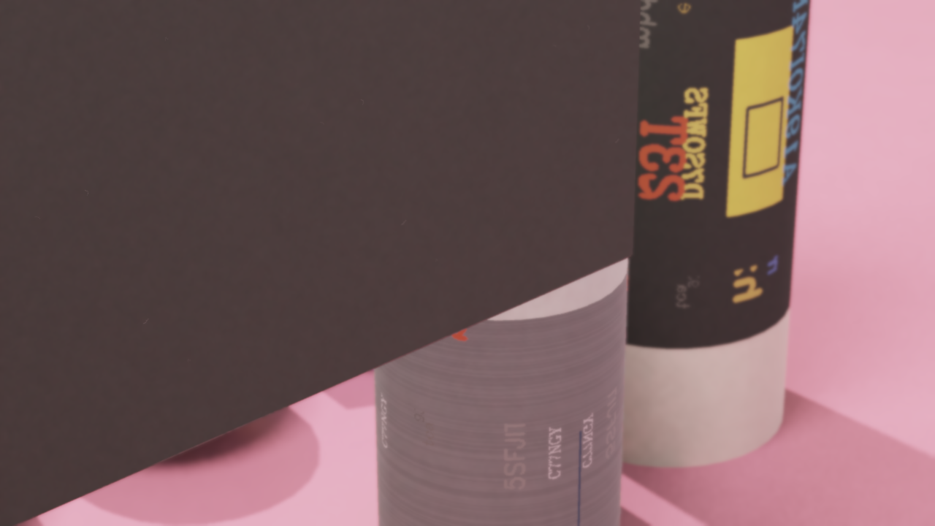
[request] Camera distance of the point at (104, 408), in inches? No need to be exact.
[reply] 14
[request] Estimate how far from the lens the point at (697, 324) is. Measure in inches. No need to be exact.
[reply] 24
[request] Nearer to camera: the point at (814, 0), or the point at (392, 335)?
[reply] point at (392, 335)
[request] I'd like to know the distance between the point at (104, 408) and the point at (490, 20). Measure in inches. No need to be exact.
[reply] 4
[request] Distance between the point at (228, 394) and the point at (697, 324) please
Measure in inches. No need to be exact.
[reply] 10
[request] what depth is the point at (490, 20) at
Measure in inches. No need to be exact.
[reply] 15
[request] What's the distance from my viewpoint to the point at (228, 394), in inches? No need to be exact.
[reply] 14
